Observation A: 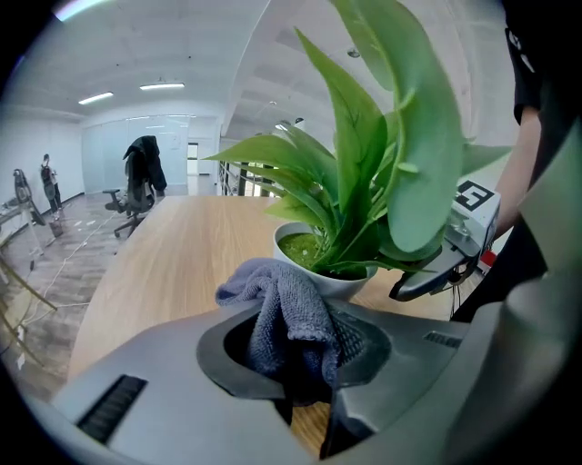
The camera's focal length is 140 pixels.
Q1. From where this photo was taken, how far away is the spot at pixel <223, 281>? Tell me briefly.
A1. 0.20 meters from the camera.

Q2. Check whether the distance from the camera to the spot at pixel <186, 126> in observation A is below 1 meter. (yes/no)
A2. No.

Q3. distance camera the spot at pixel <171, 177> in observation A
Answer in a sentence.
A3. It's about 3.38 meters away.

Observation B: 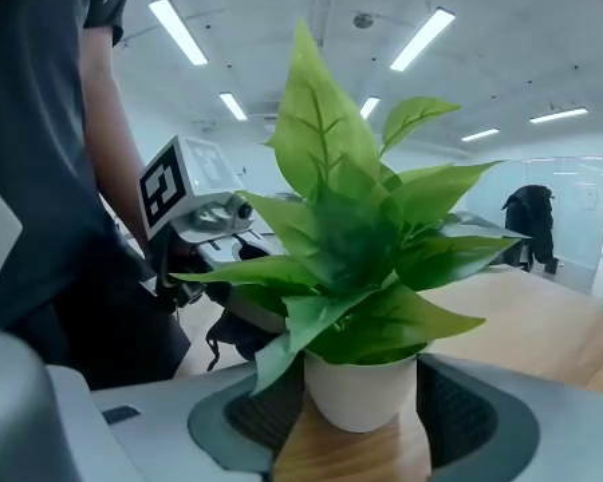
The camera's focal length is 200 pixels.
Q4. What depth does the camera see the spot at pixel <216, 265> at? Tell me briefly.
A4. 0.16 meters or so.

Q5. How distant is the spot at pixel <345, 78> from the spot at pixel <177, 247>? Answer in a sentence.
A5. It comes to 4.59 meters.

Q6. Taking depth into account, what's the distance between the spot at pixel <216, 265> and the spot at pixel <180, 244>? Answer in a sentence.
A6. My estimate is 0.04 meters.

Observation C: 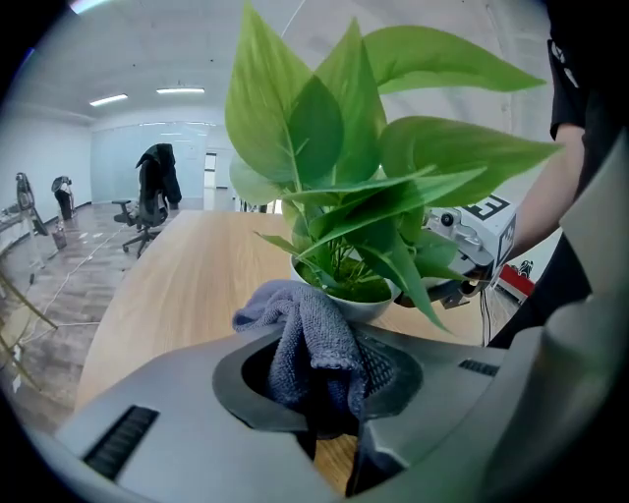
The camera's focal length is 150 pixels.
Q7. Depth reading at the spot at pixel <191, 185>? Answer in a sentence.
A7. That's 3.42 meters.

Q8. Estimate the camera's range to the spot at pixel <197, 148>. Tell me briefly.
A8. About 3.11 meters from the camera.

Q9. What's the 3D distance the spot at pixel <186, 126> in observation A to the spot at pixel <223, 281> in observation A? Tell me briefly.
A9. Roughly 5.44 meters.

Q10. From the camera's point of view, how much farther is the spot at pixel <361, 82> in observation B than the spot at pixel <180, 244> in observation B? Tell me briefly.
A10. About 3.22 meters further away.

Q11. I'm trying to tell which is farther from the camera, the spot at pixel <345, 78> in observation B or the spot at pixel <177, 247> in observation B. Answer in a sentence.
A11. The spot at pixel <345, 78> in observation B is deeper.

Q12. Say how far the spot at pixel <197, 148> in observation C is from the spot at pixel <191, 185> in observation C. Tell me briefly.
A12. About 1.09 meters, straight-line.

